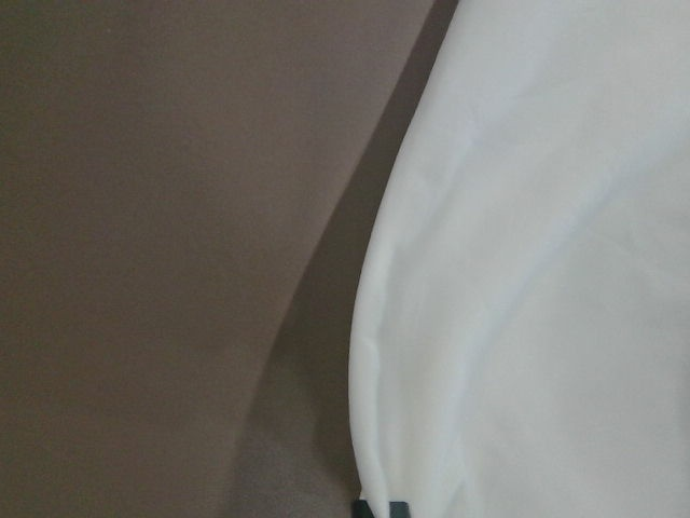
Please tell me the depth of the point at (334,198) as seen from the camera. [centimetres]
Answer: 19.0 cm
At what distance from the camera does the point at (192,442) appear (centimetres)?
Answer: 17.8 cm
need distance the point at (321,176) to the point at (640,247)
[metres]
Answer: 0.141 m
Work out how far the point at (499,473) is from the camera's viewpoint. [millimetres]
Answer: 194 mm
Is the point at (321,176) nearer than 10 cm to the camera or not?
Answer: no
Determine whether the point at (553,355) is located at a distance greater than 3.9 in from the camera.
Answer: yes
